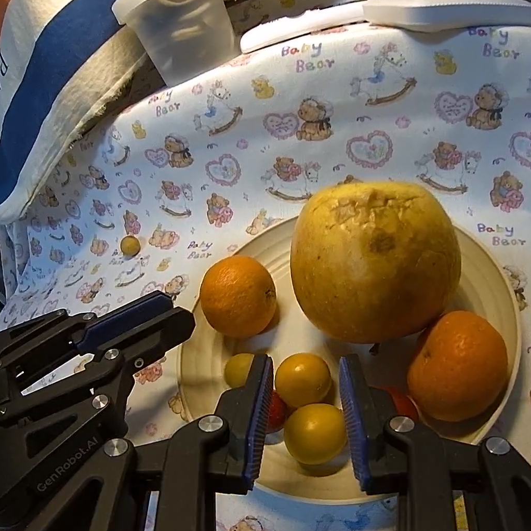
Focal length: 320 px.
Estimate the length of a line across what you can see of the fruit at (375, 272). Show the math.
Actual span ≈ 6.9 cm
Opposite edges: (373, 182), (377, 342)
Span in the image = √((377 − 373)² + (342 − 182)²) = 160 px
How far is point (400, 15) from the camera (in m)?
0.142
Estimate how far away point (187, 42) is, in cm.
19.5
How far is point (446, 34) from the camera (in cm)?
14.5
